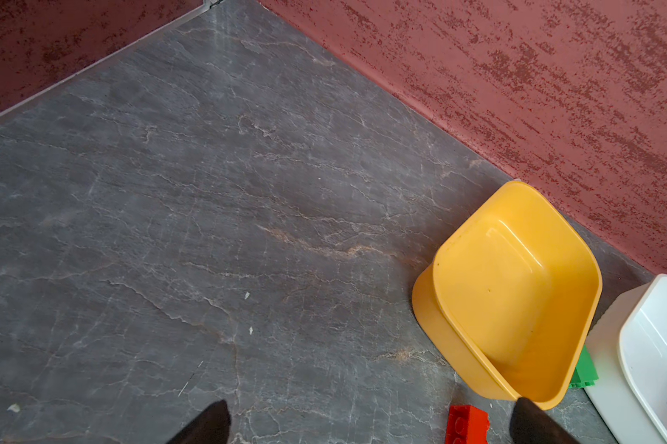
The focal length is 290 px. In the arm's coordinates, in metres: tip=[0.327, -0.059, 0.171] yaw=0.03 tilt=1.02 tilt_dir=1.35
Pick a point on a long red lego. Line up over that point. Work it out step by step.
Long red lego: at (468, 423)
Going straight down, the gripper lands at: (289, 420)
Offset right in the image ≈ 0.148 m
Offset up in the image ≈ -0.003 m
Image right, in the arm's axes = (cos(yaw), sin(yaw)) = (cos(0.03), sin(0.03)) = (1.000, 0.030)
Image up, in the arm's axes = (-sin(yaw), cos(yaw)) = (-0.030, 1.000)
Move = offset right × image right + offset up × image up = 0.148 × (1.000, 0.030) + (-0.003) × (-0.030, 1.000) = (0.148, 0.001) m
New position = tip + move = (0.327, -0.059) + (0.148, 0.001) = (0.475, -0.058) m
Distance to move = √(0.148² + 0.001²) = 0.148 m
Already lined up (within 0.02 m)? 0.148 ≥ 0.02, so no
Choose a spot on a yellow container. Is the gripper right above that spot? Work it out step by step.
Yellow container: at (507, 290)
Going straight down, the gripper lands at: (289, 420)
Offset right in the image ≈ 0.256 m
Offset up in the image ≈ 0.134 m
Image right, in the arm's axes = (cos(yaw), sin(yaw)) = (cos(0.03), sin(0.03)) = (1.000, 0.030)
Image up, in the arm's axes = (-sin(yaw), cos(yaw)) = (-0.030, 1.000)
Move = offset right × image right + offset up × image up = 0.256 × (1.000, 0.030) + 0.134 × (-0.030, 1.000) = (0.252, 0.142) m
New position = tip + move = (0.327, -0.059) + (0.252, 0.142) = (0.579, 0.083) m
Distance to move = √(0.252² + 0.142²) = 0.289 m
Lined up (within 0.02 m)? 0.289 ≥ 0.02, so no
